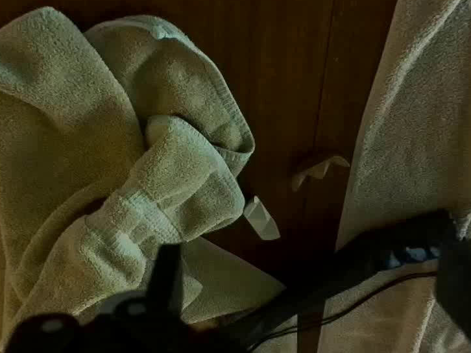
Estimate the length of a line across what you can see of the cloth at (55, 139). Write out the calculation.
Actual size ≈ 28.9 cm
Edges: (13, 20), (111, 294)
Size in pixels = √((111 − 13)² + (294 − 20)²) = 291 px
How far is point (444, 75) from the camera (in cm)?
54.2
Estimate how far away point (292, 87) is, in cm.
54.4
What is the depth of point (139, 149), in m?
0.54
